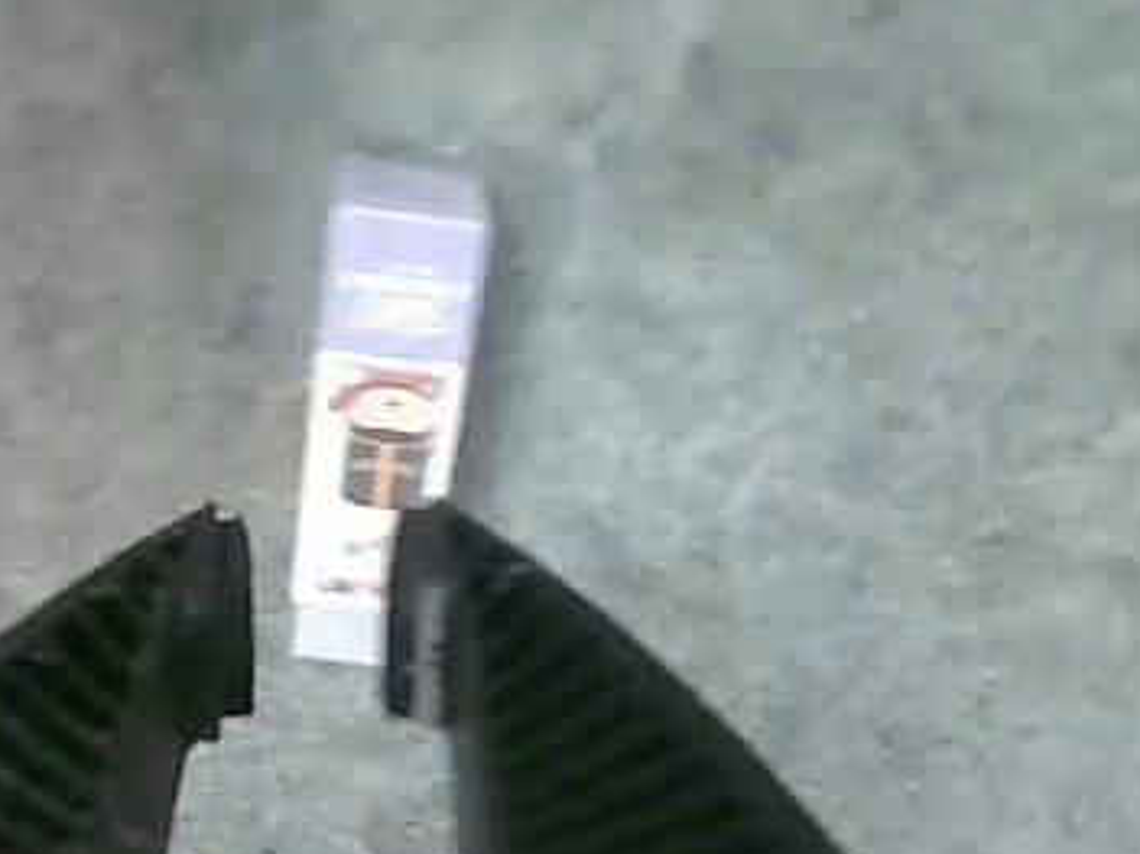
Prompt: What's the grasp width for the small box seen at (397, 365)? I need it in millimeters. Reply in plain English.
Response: To fit around the small box seen at (397, 365), the fingers should spread 17 millimeters.

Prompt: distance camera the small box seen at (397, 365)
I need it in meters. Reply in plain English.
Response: Seen from the camera, the small box seen at (397, 365) lies at a depth of 0.160 meters.

